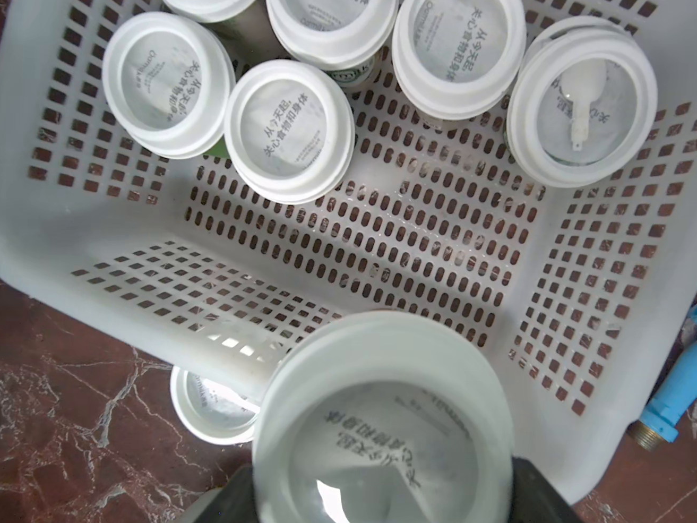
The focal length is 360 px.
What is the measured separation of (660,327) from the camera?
15.1 cm

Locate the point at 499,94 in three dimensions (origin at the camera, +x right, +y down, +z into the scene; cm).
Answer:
(8.2, -8.3, 18.7)

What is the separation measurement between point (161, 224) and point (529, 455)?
29.1cm

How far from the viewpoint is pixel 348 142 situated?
202mm

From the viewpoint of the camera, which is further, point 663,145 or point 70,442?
point 70,442

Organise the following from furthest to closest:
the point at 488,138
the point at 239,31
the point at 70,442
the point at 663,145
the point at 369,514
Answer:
the point at 70,442, the point at 488,138, the point at 239,31, the point at 663,145, the point at 369,514

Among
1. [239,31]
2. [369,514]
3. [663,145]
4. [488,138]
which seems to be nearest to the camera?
[369,514]

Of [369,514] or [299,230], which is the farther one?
[299,230]

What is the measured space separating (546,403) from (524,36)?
18.7cm

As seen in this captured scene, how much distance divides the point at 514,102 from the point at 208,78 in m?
0.16

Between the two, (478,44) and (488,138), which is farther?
(488,138)

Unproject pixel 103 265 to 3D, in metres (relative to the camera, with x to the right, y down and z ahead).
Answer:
(-0.146, 0.003, 0.234)

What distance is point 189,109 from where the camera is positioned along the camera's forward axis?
217 mm

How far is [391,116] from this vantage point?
26.7cm

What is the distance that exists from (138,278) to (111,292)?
2.1 cm

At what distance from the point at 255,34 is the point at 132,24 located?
6.6cm

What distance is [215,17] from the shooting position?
21.2 centimetres

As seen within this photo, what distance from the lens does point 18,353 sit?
1.117ft

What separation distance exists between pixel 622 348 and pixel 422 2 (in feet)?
0.63

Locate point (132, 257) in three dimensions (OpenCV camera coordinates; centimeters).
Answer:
(-13.9, -0.2, 25.2)

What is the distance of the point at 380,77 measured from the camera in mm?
266

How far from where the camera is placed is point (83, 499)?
1.101 feet

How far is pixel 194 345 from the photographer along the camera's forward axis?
0.20 metres
